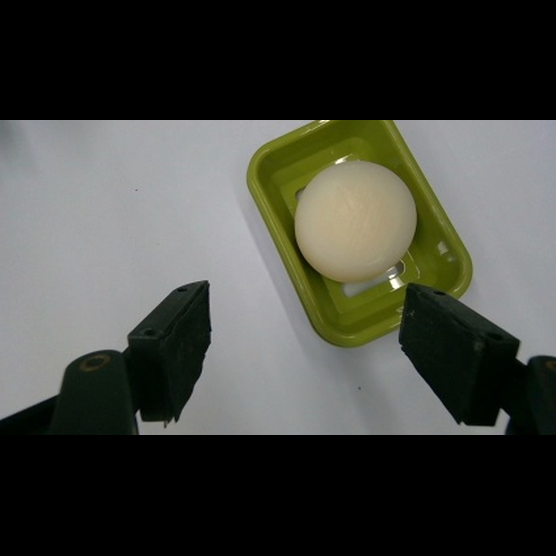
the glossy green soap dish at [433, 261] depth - 17.0 cm
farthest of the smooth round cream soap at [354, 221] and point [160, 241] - Point [160, 241]
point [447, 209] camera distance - 18.9 cm
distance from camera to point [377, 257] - 14.5 cm
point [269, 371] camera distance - 18.8 cm
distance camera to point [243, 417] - 18.6 cm
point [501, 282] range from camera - 18.1 cm
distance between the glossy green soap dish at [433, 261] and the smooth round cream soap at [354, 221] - 6.1 cm
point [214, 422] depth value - 18.7 cm
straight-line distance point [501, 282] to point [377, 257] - 10.0 cm
